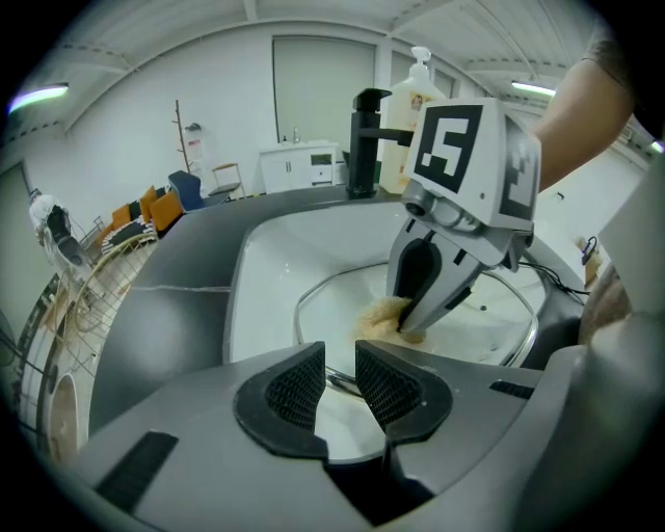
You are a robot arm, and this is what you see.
Pixel (222, 288) lies at roughly 127 mm from the camera.
The scrubber located at (379, 316) lies at roughly 138 mm from the camera.
Pixel (375, 331) lies at roughly 134 mm from the camera.
Pixel (393, 259) lies at roughly 174 mm from the camera.
Pixel (479, 195) lies at roughly 62 mm from the camera.
